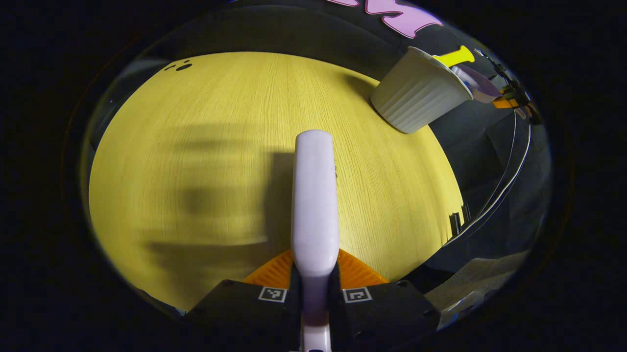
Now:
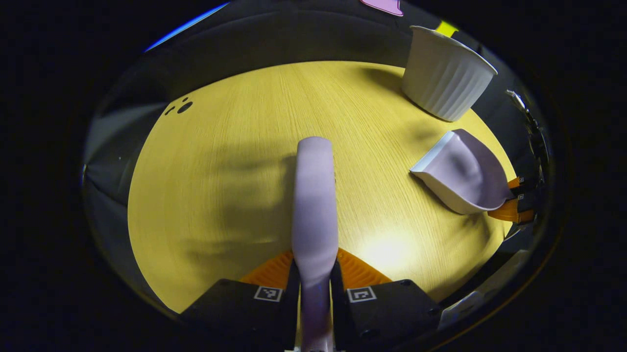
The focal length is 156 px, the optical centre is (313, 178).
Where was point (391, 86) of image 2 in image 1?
[362, 94]
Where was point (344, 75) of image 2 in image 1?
[326, 76]
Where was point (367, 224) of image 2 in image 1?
hidden
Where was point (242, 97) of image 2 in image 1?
[234, 72]
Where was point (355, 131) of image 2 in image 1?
[316, 119]
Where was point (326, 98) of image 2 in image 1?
[303, 90]
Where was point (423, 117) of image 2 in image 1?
[381, 124]
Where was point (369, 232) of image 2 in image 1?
hidden
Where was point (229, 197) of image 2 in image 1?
[196, 147]
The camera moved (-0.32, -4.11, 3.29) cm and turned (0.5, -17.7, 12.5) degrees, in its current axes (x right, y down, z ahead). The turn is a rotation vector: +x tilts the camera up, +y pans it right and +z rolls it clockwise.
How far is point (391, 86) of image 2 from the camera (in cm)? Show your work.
Same point in image 1: (362, 94)
Lens distortion: too large to triangulate
Depth by eye ≈ 26.4 cm
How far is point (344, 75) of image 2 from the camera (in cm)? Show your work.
Same point in image 1: (326, 76)
Lens distortion: too large to triangulate
Depth by eye ≈ 28.1 cm
